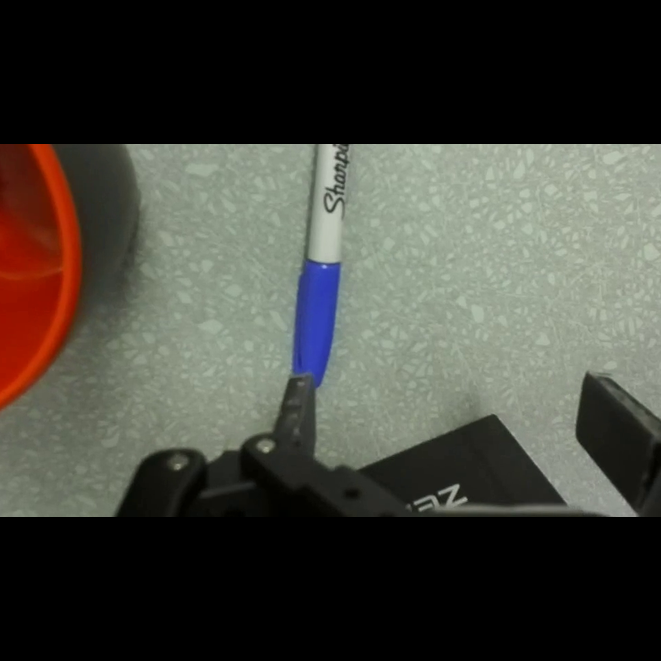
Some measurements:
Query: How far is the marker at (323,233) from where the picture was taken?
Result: 18.1cm.
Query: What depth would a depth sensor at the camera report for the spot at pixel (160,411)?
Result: 20.3cm.
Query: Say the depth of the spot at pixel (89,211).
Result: 10.1cm.
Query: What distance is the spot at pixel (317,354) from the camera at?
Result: 19.4cm.
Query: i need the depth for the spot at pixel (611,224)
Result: 19.4cm.
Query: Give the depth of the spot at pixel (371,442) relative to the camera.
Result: 21.7cm.
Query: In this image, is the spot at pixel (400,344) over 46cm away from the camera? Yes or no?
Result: No.
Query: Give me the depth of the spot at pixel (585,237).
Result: 19.5cm.
